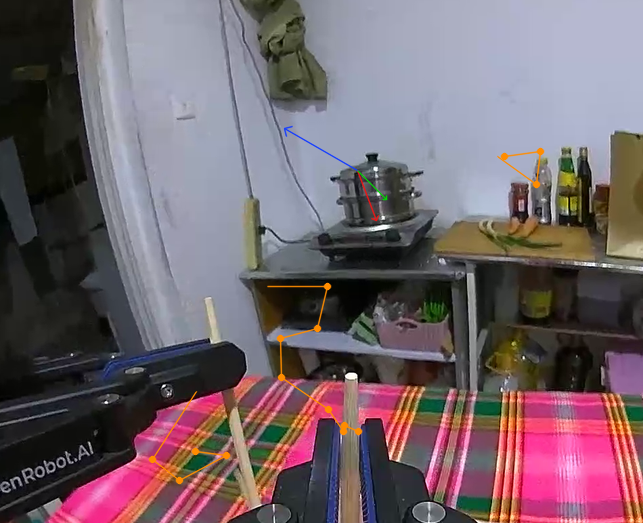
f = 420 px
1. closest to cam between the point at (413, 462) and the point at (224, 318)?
The point at (413, 462).
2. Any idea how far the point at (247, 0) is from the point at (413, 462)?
About 1.57 m.
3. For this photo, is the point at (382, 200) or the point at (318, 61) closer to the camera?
The point at (382, 200).
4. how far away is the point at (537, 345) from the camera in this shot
About 1.35 m.
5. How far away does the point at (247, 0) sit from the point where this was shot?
About 1.33 m.
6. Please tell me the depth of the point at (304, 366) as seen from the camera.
About 1.63 m.
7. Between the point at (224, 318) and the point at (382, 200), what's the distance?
About 0.63 m.
